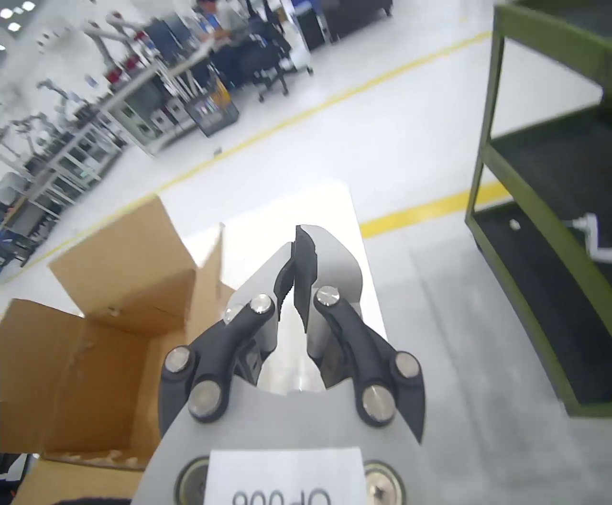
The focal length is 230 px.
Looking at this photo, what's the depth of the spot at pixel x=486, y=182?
around 101.0 cm

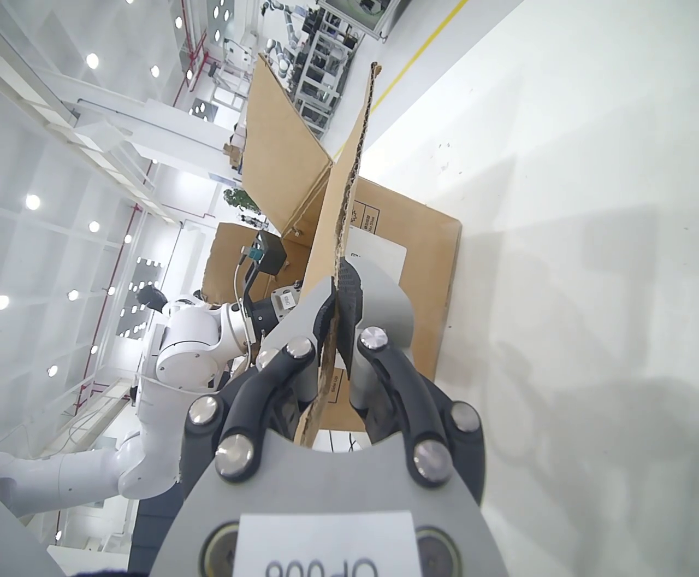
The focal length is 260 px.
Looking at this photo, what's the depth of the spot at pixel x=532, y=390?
around 18.3 cm

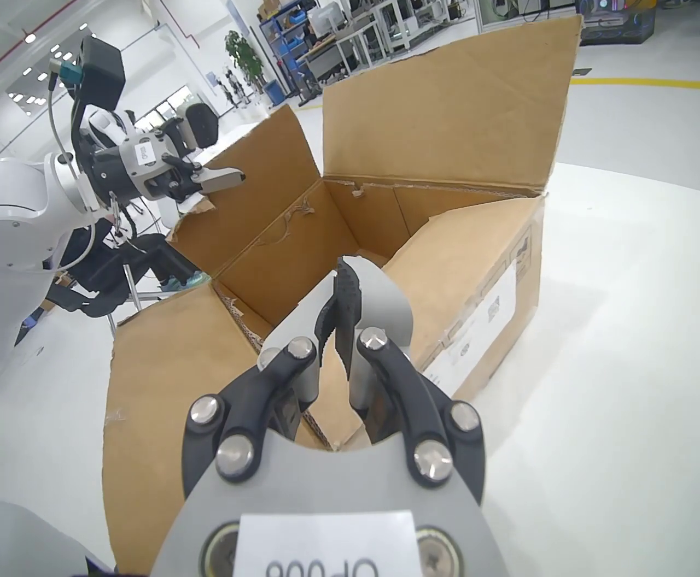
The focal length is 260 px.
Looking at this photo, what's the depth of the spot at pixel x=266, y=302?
around 41.4 cm

